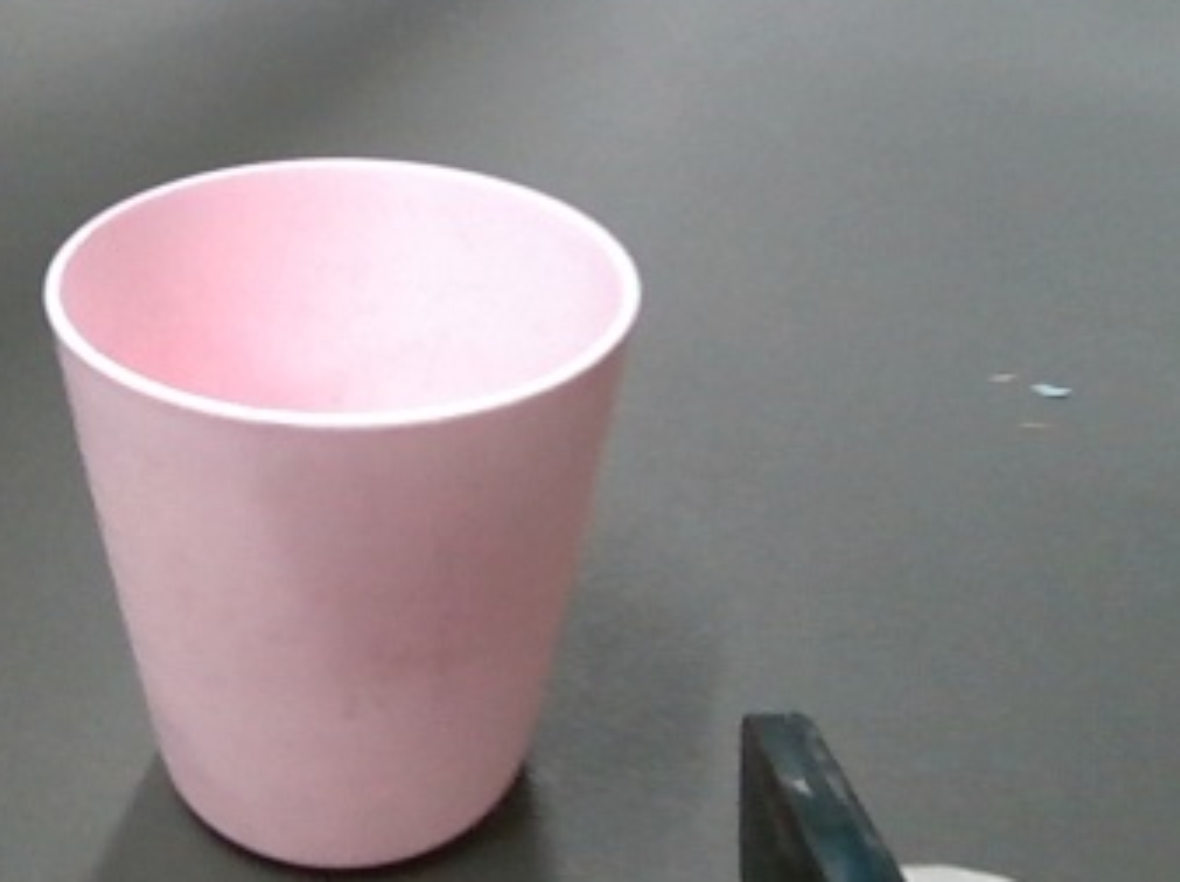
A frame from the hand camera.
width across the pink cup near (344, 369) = 2.5 in
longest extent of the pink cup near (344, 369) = 3.9 in
